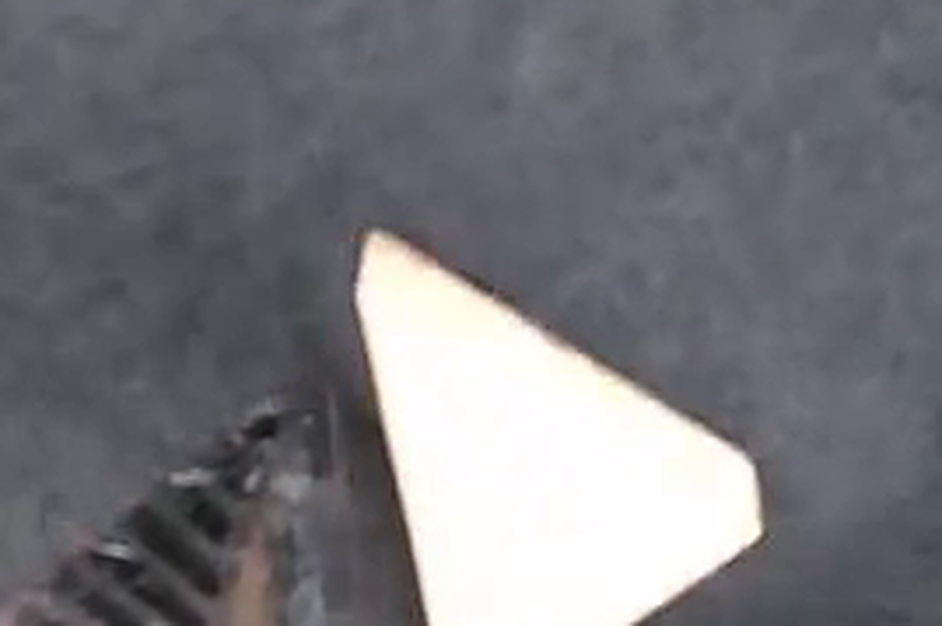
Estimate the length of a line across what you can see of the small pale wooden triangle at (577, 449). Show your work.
Actual size ≈ 2.3 cm
Opposite edges: (397, 489), (695, 423)
Size in the image = sqrt((695 - 397)^2 + (489 - 423)^2) = 305 px
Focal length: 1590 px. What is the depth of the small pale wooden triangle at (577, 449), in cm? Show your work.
Distance = focal length * actual size / size in the image = 1590 * 2.3 / 305 = 12.0 cm
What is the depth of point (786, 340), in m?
0.113
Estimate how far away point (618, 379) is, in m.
0.116
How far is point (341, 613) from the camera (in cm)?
13.0
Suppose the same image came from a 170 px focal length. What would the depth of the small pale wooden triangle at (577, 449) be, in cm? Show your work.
Distance = focal length * actual size / size in the image = 170 * 2.3 / 305 = 1.3 cm
